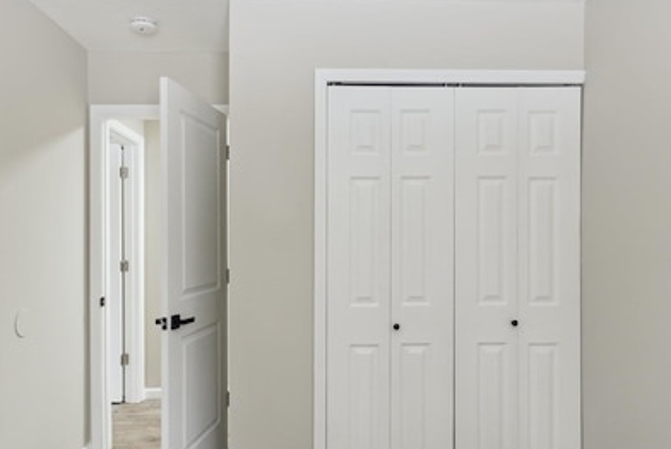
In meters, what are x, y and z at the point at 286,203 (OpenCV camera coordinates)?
(-0.23, -0.09, 2.59)

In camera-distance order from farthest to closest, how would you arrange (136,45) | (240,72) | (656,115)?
(136,45) → (240,72) → (656,115)

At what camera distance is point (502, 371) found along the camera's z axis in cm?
262

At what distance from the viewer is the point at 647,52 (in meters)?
2.27

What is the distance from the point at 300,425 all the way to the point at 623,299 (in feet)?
4.91

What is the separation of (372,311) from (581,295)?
3.20 feet

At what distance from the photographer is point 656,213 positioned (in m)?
2.17

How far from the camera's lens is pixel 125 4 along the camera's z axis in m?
2.69

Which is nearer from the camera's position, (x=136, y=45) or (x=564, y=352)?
(x=564, y=352)

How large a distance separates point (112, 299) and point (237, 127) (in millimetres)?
2278

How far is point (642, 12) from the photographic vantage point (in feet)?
7.57

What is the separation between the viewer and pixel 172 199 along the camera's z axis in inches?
99.6

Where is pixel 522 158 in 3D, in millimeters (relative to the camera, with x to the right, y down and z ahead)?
(860, -297, 2658)

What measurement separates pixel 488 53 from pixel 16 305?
242 centimetres

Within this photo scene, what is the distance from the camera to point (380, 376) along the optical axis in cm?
258

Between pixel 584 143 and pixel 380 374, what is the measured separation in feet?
4.65

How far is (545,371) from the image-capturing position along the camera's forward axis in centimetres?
263

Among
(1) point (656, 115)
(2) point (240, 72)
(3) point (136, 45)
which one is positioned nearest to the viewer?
(1) point (656, 115)

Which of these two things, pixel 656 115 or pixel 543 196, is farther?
pixel 543 196

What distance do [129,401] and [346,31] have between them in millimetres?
3348

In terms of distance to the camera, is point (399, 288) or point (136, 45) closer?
point (399, 288)

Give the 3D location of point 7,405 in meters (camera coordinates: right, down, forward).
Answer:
(-1.40, 0.77, 2.29)

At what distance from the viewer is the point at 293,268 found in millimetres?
2576
